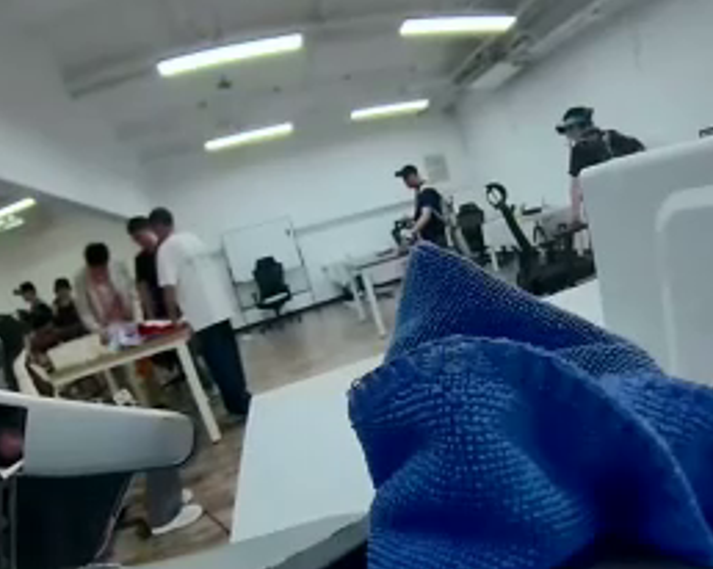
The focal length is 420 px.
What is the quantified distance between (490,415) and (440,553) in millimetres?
28

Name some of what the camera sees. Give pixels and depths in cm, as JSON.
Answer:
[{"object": "cloth", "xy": [554, 462], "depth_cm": 6.9}]

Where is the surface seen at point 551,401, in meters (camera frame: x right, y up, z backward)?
(0.036, -0.022, -0.071)

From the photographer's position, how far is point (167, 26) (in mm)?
3342

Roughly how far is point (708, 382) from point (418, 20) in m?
3.927

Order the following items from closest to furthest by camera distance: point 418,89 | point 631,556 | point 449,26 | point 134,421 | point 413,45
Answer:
point 631,556
point 134,421
point 449,26
point 413,45
point 418,89

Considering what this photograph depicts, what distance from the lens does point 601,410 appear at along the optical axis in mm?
66

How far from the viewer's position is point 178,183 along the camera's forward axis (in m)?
5.639

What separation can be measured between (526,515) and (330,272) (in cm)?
549.6

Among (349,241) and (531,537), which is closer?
(531,537)

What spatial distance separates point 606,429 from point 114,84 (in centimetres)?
506.5

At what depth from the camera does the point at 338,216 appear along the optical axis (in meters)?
5.513

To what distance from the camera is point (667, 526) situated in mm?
57

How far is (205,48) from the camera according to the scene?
3021mm

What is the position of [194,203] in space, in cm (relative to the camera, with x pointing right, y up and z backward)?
(-221.2, 110.7, -564.4)

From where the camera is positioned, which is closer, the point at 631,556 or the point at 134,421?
the point at 631,556

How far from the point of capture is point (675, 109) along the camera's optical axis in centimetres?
289.0

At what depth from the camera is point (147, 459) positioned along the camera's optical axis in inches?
6.70
